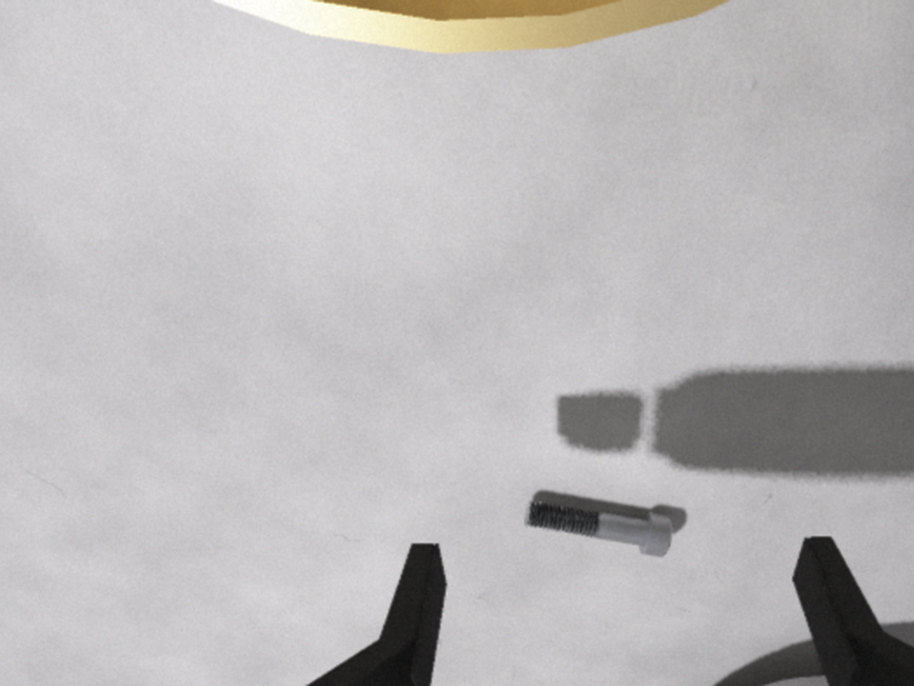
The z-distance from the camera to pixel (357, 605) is 227 millimeters.
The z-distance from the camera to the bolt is 190 millimeters.
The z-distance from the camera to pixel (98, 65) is 128 millimeters.
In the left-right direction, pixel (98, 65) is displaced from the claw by 101 millimeters left.
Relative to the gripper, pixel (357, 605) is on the left.
